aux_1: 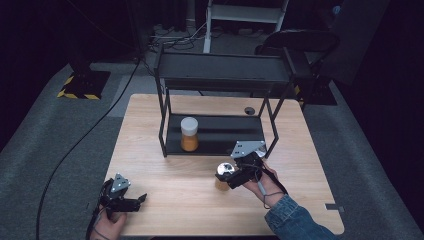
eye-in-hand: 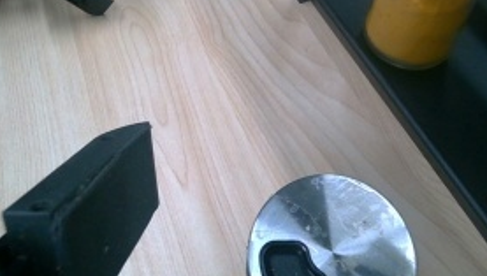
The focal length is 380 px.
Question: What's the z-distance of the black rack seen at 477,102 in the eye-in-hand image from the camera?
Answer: That's 10.2in.

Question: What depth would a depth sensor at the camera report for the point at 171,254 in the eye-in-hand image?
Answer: Roughly 8.9in.

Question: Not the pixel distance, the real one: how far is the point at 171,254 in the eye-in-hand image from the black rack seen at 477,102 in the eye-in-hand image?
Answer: That's roughly 9.0in.

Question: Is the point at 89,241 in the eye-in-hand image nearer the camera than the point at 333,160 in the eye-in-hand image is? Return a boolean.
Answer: true

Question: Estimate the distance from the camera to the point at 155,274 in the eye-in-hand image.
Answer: That's 8.8in.

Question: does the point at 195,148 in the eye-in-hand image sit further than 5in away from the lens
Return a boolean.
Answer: true

